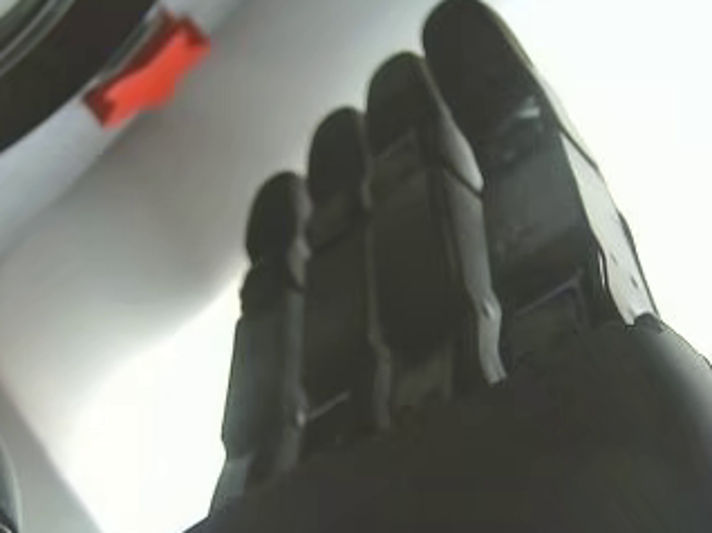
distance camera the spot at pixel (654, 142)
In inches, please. 15.6 inches
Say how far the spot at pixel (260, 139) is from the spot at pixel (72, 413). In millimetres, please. 234 millimetres
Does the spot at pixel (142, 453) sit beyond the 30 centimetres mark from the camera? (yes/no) Yes
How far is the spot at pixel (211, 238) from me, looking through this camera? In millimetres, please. 441 millimetres
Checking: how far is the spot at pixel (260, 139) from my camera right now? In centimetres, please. 41.5 centimetres
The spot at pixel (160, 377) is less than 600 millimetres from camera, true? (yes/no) Yes
